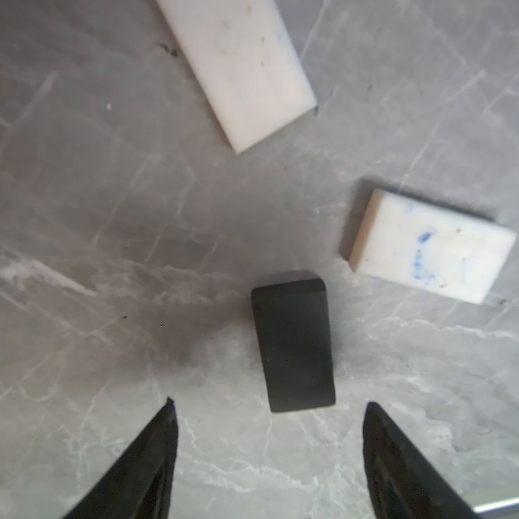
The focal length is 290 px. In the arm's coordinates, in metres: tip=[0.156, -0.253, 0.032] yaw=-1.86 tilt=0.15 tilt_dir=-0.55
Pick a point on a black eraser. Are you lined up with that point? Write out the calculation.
Black eraser: pixel (291, 344)
Spot straight below the gripper: (272, 395)
Gap right in the picture ≈ 0.006 m
Gap up in the picture ≈ 0.021 m
Picture right, in the arm's axes = (cos(yaw), sin(yaw)) = (cos(-1.86), sin(-1.86)) = (-0.285, -0.958)
Picture up, in the arm's axes = (-sin(yaw), cos(yaw)) = (0.958, -0.285)
Move = gap right * picture right + gap up * picture up = 0.006 * (-0.285, -0.958) + 0.021 * (0.958, -0.285) = (0.018, -0.012) m
New position = tip + move = (0.156, -0.253) + (0.018, -0.012) = (0.174, -0.265) m
Distance to move = sqrt(0.018^2 + (-0.012)^2) = 0.022 m
Lined up (within 0.02 m)? 0.022 >= 0.02, so no
